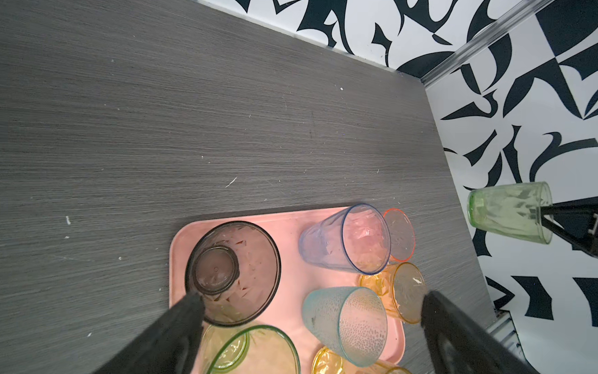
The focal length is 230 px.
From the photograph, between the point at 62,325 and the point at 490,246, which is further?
the point at 490,246

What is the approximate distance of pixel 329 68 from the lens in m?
0.556

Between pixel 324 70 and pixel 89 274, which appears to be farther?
pixel 324 70

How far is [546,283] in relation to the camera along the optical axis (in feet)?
1.851

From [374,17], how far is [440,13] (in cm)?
18.5

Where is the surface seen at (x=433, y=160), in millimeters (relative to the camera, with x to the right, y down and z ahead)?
(410, -77, 667)

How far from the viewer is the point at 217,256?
327 mm

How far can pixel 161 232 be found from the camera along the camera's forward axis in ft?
1.037

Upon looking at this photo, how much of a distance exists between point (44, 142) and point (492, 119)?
37.77 inches

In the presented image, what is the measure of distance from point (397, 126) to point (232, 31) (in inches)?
18.31

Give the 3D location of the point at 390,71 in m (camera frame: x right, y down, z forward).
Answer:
(0.288, -0.336, 0.683)

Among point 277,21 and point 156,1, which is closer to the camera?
point 156,1

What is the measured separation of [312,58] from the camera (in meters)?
0.536

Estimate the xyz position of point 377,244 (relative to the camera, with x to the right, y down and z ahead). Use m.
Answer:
(0.105, 0.070, 0.303)

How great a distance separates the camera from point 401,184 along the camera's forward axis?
566 mm

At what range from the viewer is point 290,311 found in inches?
14.33

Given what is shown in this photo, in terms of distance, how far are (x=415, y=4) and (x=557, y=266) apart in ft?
2.318

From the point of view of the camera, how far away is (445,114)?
760mm

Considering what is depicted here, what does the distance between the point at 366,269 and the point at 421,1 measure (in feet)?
2.014

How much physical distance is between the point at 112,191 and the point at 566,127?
3.030ft

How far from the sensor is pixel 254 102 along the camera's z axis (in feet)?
1.413

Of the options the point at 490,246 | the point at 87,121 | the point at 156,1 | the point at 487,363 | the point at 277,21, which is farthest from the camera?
the point at 490,246

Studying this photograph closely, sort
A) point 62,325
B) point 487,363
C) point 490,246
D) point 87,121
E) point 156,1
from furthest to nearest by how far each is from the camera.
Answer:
point 490,246 → point 156,1 → point 87,121 → point 62,325 → point 487,363
